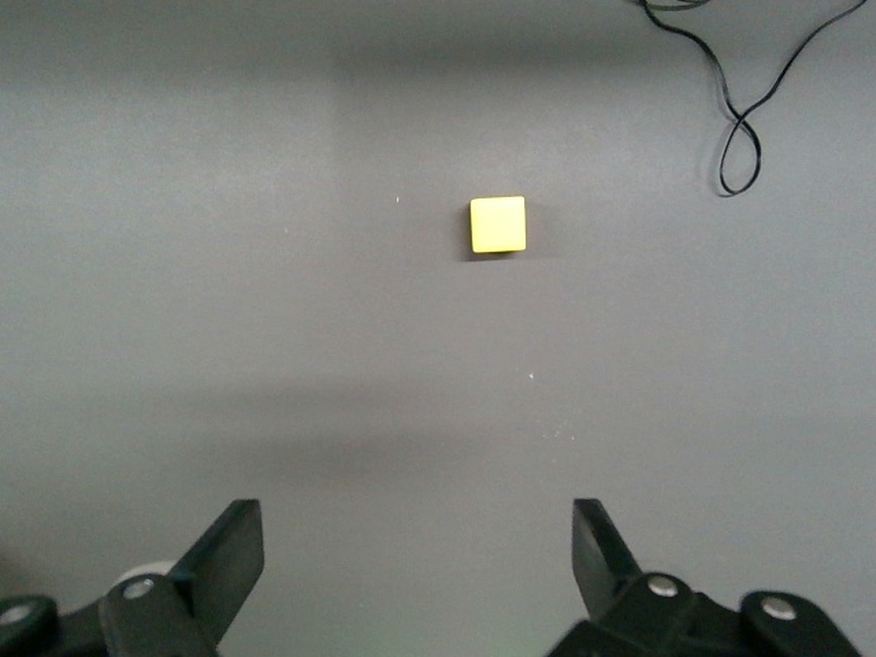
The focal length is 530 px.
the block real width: 5.3 cm
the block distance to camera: 50.1 cm
